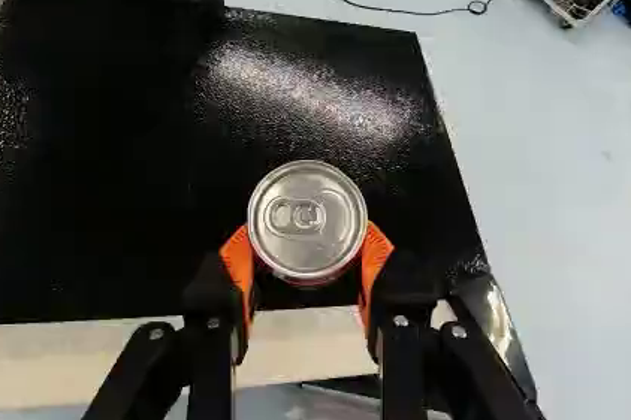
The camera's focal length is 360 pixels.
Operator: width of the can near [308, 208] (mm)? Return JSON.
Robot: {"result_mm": 57}
